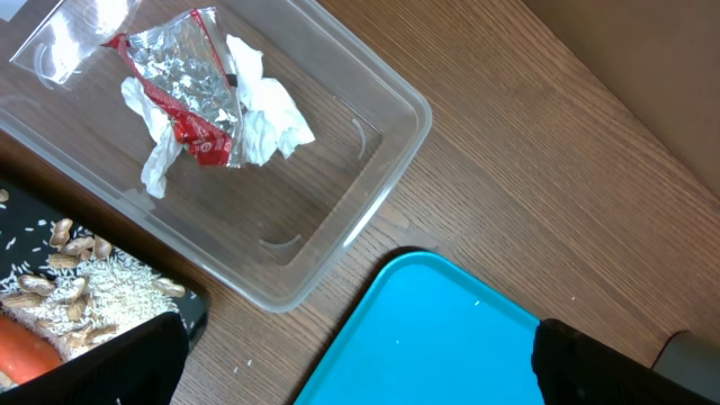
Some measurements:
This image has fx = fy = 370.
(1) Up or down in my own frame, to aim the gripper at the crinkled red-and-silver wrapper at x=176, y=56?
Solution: For pointing at the crinkled red-and-silver wrapper at x=176, y=56, the required vertical shift in the tool frame is up.
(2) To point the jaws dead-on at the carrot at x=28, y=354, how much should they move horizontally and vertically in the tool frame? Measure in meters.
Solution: To line the gripper up with the carrot at x=28, y=354 in its own frame, it should move 0.261m left and 0.160m down.
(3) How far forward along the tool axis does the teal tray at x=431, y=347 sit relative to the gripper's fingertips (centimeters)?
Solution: For the fingertips to be even with the teal tray at x=431, y=347, the arm must advance 19.4cm.
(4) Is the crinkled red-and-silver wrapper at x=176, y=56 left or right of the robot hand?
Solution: Relative to the gripper, the crinkled red-and-silver wrapper at x=176, y=56 is on the left.
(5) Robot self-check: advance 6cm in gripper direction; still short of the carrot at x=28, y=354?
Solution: Yes.
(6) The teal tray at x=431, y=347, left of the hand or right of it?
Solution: The lateral correction needed for the teal tray at x=431, y=347 is to the right.
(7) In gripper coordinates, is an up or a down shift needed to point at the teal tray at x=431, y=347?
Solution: In the end effector's frame, pointing straight at the teal tray at x=431, y=347 requires the gripper to move down.
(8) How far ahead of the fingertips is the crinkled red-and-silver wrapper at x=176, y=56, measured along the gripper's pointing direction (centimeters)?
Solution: Depth-wise, along the approach, the crinkled red-and-silver wrapper at x=176, y=56 lies in front of the fingers by 22.0cm.
